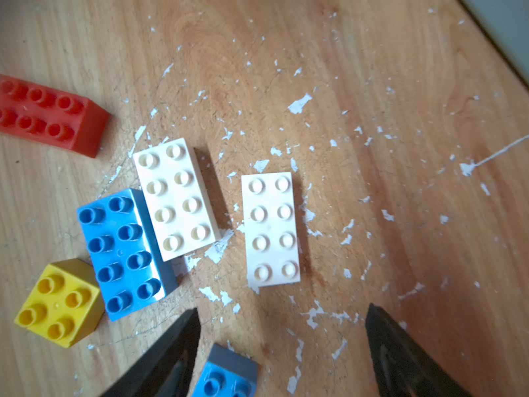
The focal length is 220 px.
With the white lego brick at [174, 189] as the reference, is the yellow brick at [61, 310] to its left or right in the image?
left

is the robot hand on the right or left of the blue brick at [136, 279] in this shot?
right

Relative to the photo, should the yellow brick at [61, 310] be pushed down or up so it arrives at the white lego brick at [174, 189]?
up

Vertical direction only, in the image: which way is the blue brick at [136, 279] from the white lego brick at [174, 189], up or down?
down

Is 0.88 centimeters of forward travel enough to carry the fingertips beyond the point where they line up with the yellow brick at [61, 310]?
no

